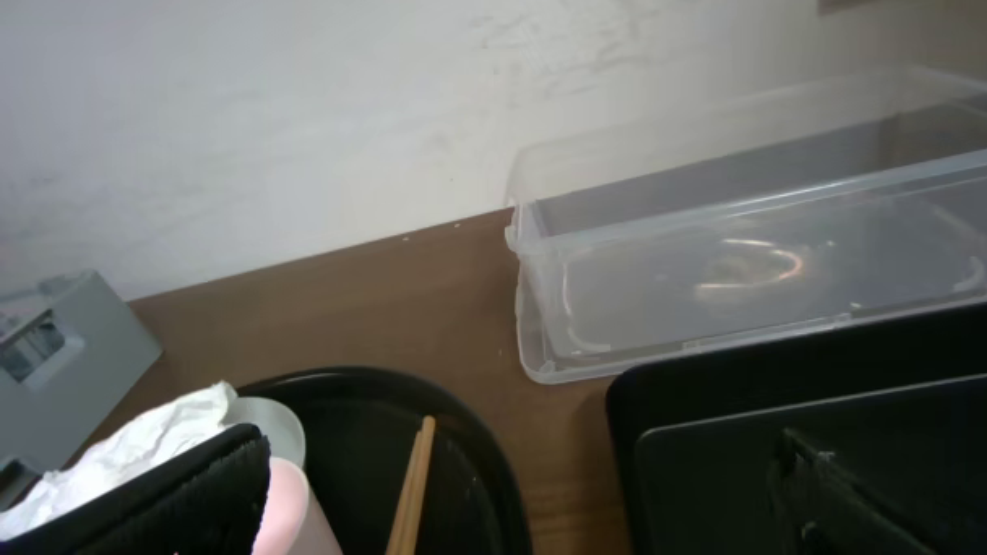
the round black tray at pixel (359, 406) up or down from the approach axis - down
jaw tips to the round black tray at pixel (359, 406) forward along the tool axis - 0.226 m
